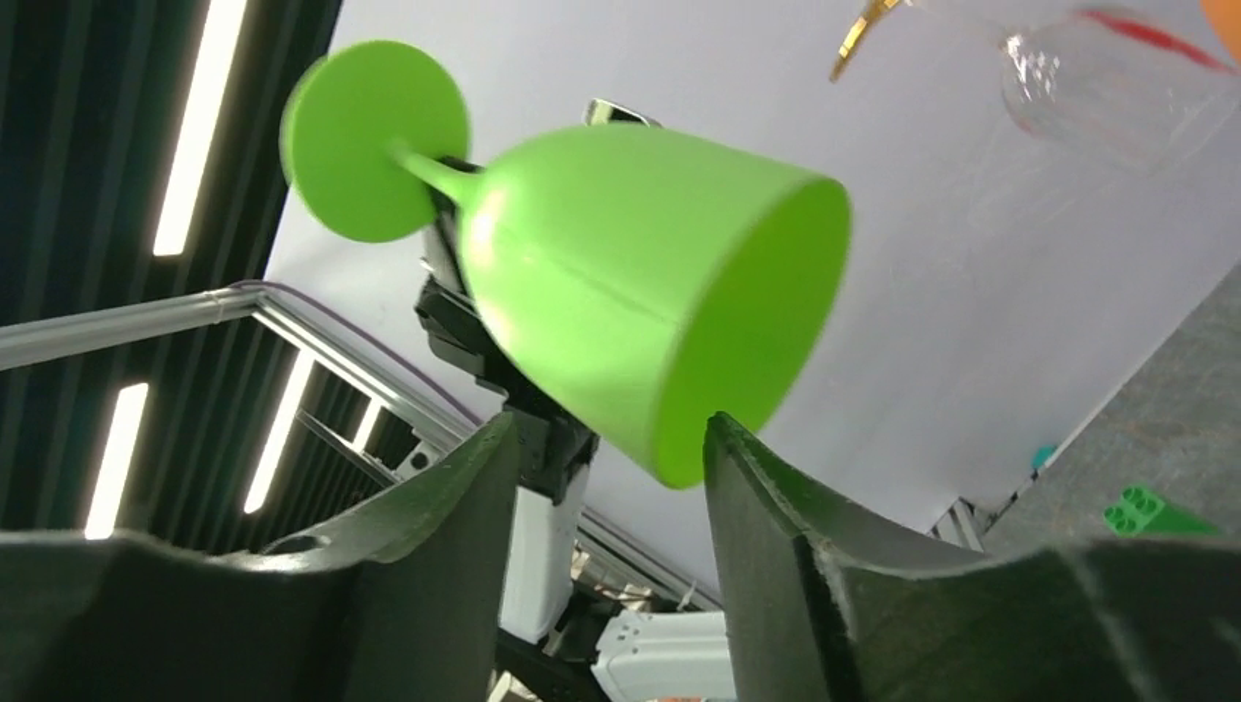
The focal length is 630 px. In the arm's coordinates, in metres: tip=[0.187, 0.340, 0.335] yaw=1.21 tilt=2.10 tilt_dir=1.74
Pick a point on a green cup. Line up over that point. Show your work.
Green cup: at (657, 242)
Going straight down, the gripper lands at: (610, 424)
Offset right in the image ≈ 0.031 m
Offset up in the image ≈ -0.033 m (measured parallel to the ground, though from here the point appears above the landing spot)
Image right, in the arm's axes = (cos(yaw), sin(yaw)) = (cos(1.21), sin(1.21)) = (0.353, 0.936)
Image up, in the arm's axes = (-sin(yaw), cos(yaw)) = (-0.936, 0.353)
Move = offset right × image right + offset up × image up = 0.031 × (0.353, 0.936) + (-0.033) × (-0.936, 0.353) = (0.042, 0.017) m
Goal = tip + move = (0.187, 0.340) + (0.042, 0.017) = (0.229, 0.357) m
Length of the move = √(0.042² + 0.017²) = 0.045 m
Already lined up (within 0.02 m)? 0.045 ≥ 0.02, so no
